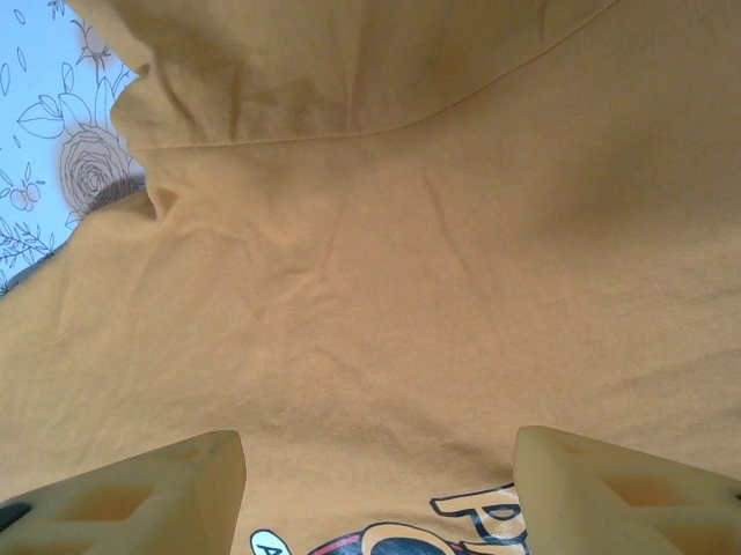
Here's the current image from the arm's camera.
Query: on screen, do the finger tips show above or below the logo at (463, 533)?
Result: In the image, the finger tips are above the logo at (463, 533).
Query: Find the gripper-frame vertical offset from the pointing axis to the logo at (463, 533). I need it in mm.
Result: It's 87 mm down in the gripper's frame.
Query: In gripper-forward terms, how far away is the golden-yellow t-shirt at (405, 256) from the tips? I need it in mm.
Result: The golden-yellow t-shirt at (405, 256): 68 mm.
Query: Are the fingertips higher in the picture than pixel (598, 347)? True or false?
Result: False.
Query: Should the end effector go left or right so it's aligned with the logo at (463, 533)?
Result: Going by the photo, right.
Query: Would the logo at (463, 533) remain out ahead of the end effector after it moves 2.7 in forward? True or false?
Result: false
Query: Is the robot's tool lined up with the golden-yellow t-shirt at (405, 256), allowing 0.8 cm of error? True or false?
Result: false
